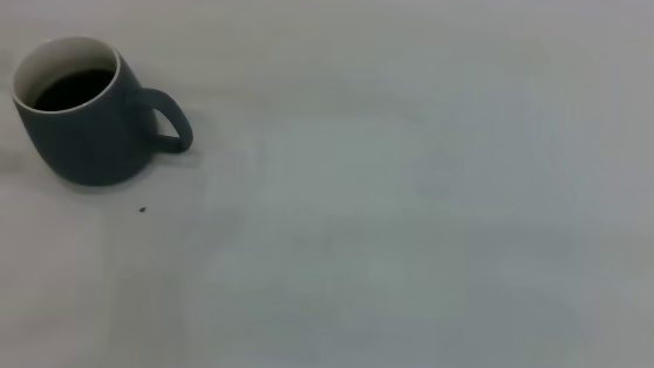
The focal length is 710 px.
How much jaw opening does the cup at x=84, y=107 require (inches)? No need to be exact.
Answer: Best guess: 4 in.
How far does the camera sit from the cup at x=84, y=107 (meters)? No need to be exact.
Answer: That's 0.52 m.
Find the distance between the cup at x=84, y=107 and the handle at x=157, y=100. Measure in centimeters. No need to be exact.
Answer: ~6 cm
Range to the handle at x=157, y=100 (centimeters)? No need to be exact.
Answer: Depth: 55 cm.
